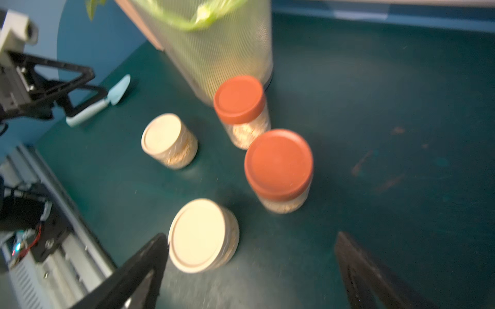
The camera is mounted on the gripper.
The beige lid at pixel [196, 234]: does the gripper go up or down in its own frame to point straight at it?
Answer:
down
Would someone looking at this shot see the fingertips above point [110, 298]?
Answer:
yes
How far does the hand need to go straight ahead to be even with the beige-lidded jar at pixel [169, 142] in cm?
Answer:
22 cm
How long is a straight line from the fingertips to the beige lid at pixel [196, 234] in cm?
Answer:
16 cm
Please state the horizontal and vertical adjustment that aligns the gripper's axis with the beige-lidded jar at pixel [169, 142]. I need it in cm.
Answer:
14 cm left, then 5 cm down
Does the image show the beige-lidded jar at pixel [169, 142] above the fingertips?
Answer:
yes
